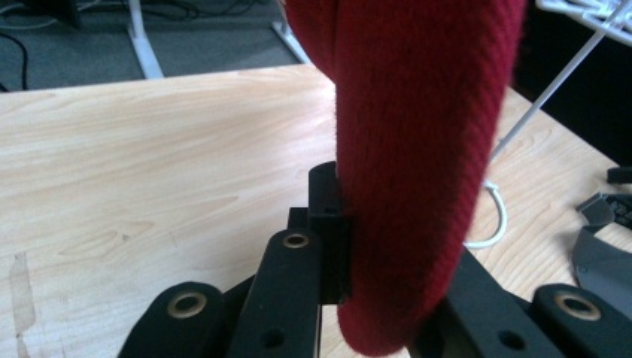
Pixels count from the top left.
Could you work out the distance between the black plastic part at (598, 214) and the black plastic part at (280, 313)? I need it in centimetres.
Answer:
45.5 cm
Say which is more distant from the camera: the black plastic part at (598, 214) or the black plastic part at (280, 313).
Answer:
The black plastic part at (598, 214) is the more distant one.
